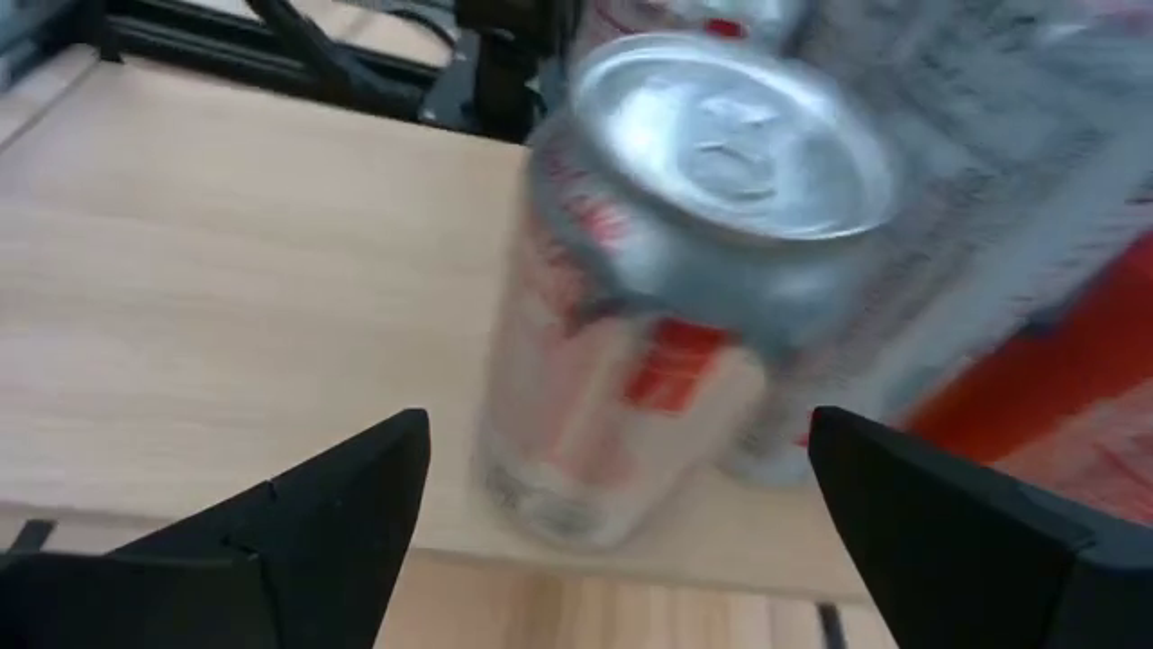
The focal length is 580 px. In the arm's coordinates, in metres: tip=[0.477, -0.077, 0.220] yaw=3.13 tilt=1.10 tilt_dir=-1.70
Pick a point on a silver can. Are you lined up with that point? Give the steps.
Silver can: pixel (770, 26)
Spot straight below the gripper: (543, 582)
Error right in the picture ≈ 0.038 m
Error up in the picture ≈ 0.112 m
Picture right, in the arm's axes = (cos(yaw), sin(yaw)) = (cos(3.13), sin(3.13)) = (-1.000, 0.012)
Picture up, in the arm's axes = (-sin(yaw), cos(yaw)) = (-0.012, -1.000)
Move = error right × picture right + error up × picture up = 0.038 × (-1.000, 0.012) + 0.112 × (-0.012, -1.000) = (-0.039, -0.112) m
Target = tip + move = (0.477, -0.077) + (-0.039, -0.112) = (0.438, -0.189) m
Distance to move = √((-0.039)² + (-0.112)²) = 0.119 m
Lined up (within 0.02 m)? 0.119 ≥ 0.02, so no
